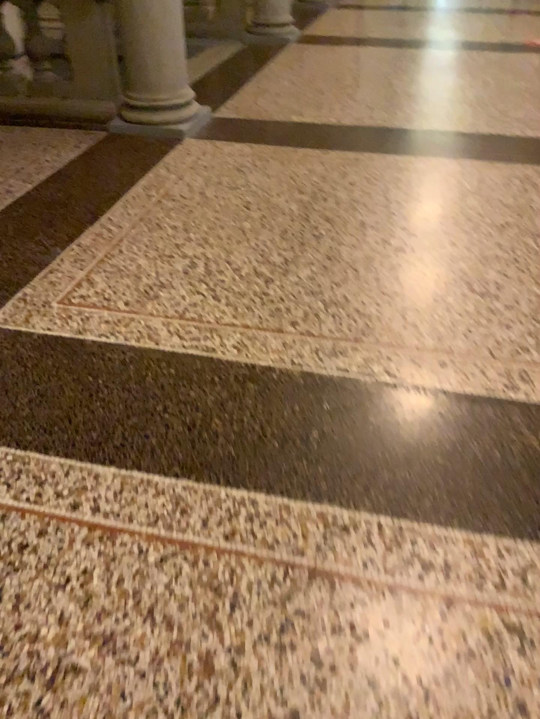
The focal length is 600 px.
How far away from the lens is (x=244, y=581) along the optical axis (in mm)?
1370

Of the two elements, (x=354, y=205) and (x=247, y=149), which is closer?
(x=354, y=205)

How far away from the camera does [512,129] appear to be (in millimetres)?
4227

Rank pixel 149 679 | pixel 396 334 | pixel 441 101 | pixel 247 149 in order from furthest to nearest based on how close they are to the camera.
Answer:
pixel 441 101 > pixel 247 149 > pixel 396 334 > pixel 149 679

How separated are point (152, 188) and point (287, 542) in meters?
2.40

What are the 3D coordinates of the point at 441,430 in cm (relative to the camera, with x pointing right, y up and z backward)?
(51, -23, -176)

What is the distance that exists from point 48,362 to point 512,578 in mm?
1538

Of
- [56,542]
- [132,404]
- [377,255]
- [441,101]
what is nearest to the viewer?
[56,542]

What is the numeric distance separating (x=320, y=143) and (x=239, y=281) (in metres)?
1.91

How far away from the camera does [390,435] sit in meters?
1.75

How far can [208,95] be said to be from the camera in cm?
484

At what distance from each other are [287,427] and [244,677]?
0.73m

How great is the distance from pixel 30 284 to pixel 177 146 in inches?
70.7

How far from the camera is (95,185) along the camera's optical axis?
11.0ft

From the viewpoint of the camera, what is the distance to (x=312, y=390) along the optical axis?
1.92 m

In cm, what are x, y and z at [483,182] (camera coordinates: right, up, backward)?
(122, 96, -340)

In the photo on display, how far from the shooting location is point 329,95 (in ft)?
16.3

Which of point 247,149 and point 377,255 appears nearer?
point 377,255

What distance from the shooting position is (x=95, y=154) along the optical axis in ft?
12.3

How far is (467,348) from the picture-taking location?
2.11m

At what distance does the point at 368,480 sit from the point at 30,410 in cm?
103

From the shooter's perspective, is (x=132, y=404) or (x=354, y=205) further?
(x=354, y=205)

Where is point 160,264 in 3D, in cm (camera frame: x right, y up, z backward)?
(-47, 38, -260)
